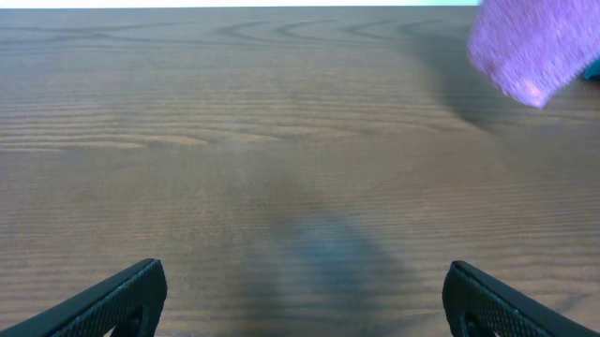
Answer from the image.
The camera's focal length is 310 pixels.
From the wrist cam's viewpoint, getting the tool on the mauve cloth seen at column 534, row 42 means going up.
To be in line with the mauve cloth seen at column 534, row 42, the fingertips should slide 19 centimeters to the right.
The forward distance from the fingertips along the gripper's pointing direction to the mauve cloth seen at column 534, row 42 is 20 centimeters.
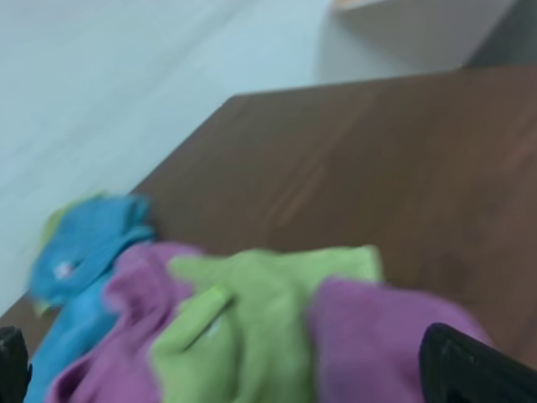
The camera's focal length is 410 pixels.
From the wrist cam's viewpoint, getting the tool on the mauve cloth seen at column 103, row 398 means going down.
To be in line with the mauve cloth seen at column 103, row 398, the fingertips should slide 9 centimeters to the left.
The forward distance from the fingertips along the gripper's pointing direction to the lime-green cloth seen at column 230, row 351 is 16 centimeters.
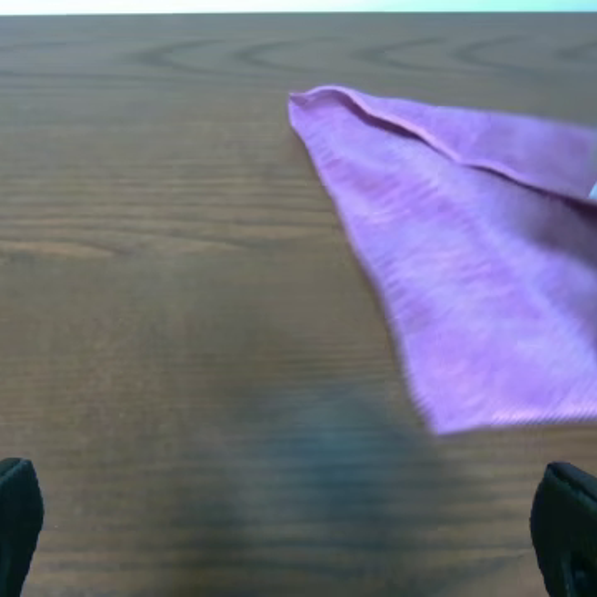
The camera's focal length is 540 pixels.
To be in line with the mauve cloth seen at column 516, row 271, the fingertips should slide 14 centimeters to the right.
The forward distance from the fingertips along the gripper's pointing direction to the mauve cloth seen at column 516, row 271 is 22 centimeters.
